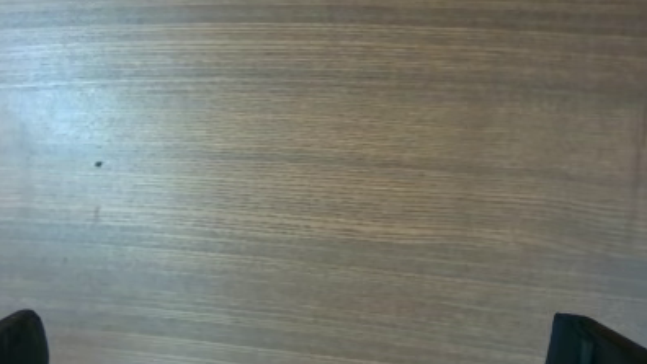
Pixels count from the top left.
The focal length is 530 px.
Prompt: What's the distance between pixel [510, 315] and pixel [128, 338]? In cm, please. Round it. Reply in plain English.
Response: Somewhere around 27 cm.

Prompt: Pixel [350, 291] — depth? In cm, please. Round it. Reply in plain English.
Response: Close to 38 cm.

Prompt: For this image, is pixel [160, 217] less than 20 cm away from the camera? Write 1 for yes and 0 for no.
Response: 0

